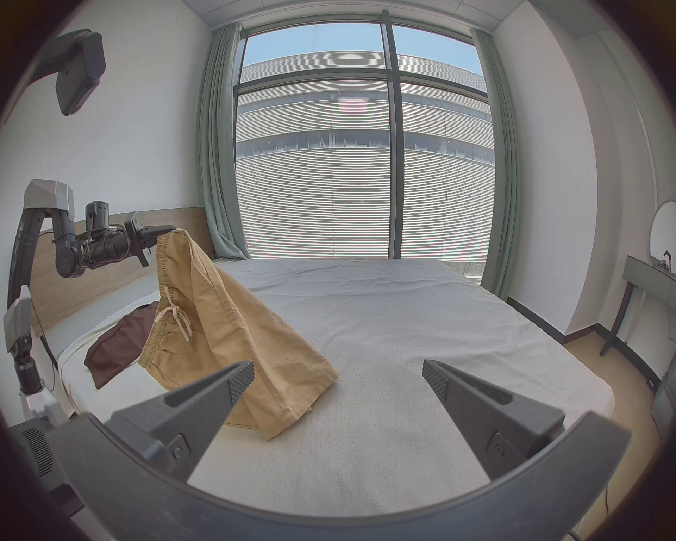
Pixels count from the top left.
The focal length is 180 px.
the point at (405, 259) range from camera: 1.40 m
the point at (333, 317) range from camera: 0.64 m
the point at (452, 138) range from camera: 1.17 m
the point at (311, 266) range from camera: 1.25 m
the point at (374, 236) range from camera: 1.54 m
the point at (365, 343) range from camera: 0.50 m
measured depth of the point at (451, 206): 1.33 m
